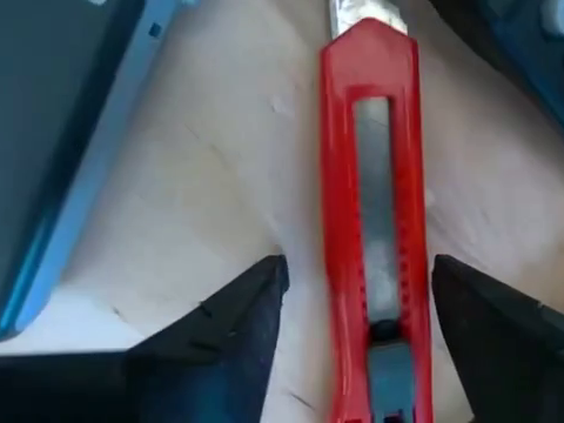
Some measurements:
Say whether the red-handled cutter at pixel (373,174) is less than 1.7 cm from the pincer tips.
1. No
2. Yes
1. No
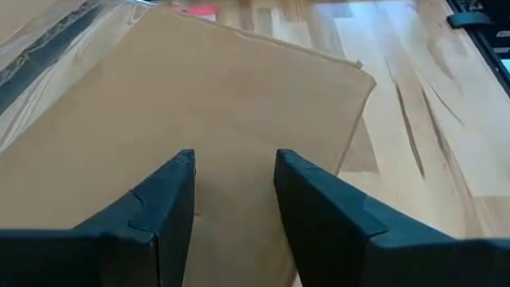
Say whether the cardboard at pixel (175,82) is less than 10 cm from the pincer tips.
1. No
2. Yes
2. Yes
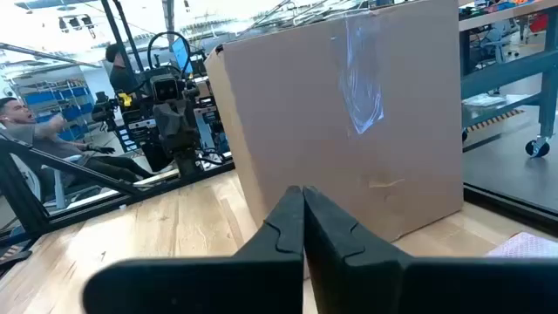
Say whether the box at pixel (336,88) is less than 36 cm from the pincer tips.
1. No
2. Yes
2. Yes
